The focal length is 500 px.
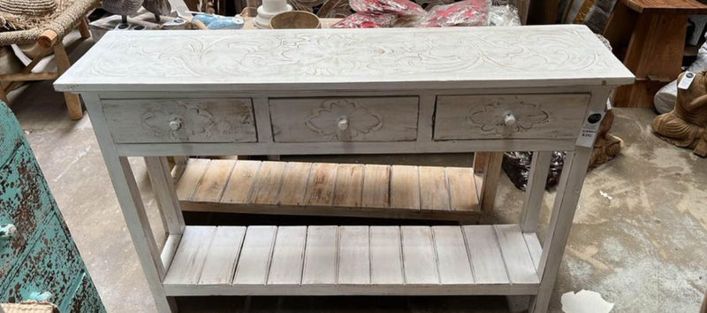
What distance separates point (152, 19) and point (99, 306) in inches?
54.1

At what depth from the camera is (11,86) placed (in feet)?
9.59

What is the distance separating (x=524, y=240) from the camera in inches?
66.0

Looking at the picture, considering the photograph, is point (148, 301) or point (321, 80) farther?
point (148, 301)

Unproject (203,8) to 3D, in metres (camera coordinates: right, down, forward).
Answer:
(-0.92, -0.91, 3.08)

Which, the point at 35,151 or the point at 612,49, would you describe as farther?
the point at 612,49

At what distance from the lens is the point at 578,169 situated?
1.25m

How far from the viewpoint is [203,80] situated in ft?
3.61

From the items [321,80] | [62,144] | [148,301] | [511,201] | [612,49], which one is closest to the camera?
[321,80]

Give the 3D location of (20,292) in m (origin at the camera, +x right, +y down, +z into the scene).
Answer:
(-0.65, 0.27, 0.99)

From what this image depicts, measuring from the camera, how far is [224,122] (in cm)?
116

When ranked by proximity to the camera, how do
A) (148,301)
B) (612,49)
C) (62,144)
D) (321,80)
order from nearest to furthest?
(321,80) < (148,301) < (62,144) < (612,49)

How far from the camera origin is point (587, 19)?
2979 millimetres

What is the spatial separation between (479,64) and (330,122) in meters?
0.37

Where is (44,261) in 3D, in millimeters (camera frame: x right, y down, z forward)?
(-661, 224, 1077)

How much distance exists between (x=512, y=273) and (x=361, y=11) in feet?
3.87

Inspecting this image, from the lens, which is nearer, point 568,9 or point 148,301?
point 148,301

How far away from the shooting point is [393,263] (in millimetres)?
1588

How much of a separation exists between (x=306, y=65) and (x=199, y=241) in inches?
32.4

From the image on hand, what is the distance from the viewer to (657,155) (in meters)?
2.43

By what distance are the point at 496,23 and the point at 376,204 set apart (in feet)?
3.24

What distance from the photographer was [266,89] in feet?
3.61

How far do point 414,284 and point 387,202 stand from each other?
1.32 feet
